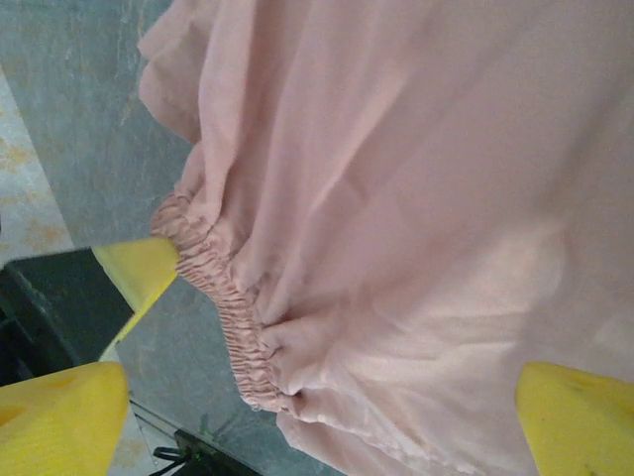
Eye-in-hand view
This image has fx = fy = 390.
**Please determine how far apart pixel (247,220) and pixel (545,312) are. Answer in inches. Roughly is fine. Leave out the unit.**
6

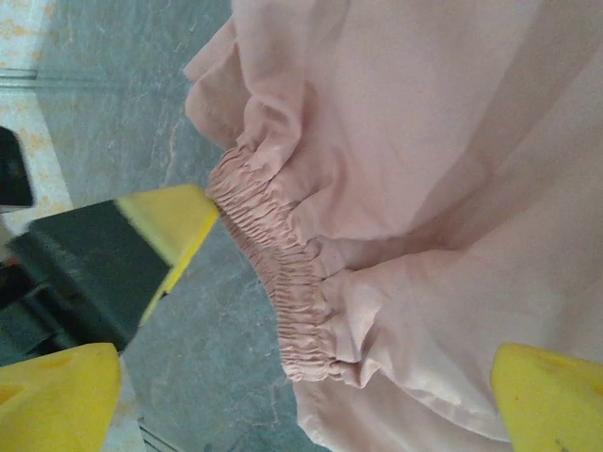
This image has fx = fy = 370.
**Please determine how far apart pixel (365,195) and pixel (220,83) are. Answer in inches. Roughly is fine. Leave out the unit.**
5

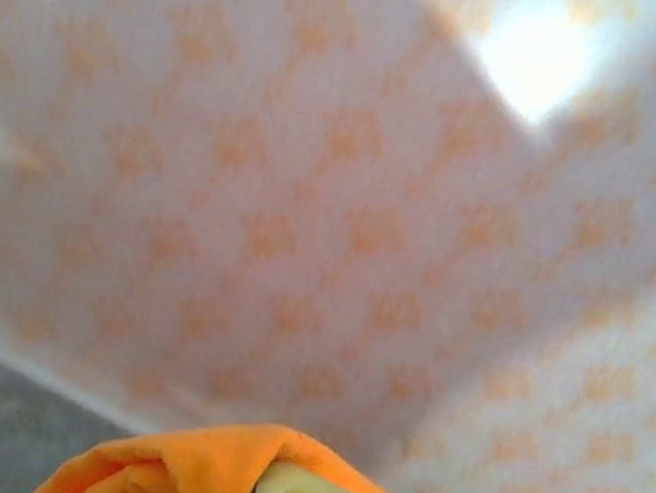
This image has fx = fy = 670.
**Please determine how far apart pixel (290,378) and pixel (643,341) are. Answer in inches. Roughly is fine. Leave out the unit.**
13

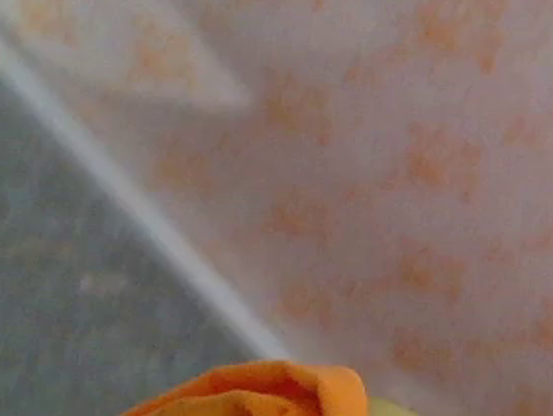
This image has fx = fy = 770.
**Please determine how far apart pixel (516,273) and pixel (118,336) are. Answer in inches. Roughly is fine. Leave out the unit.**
10

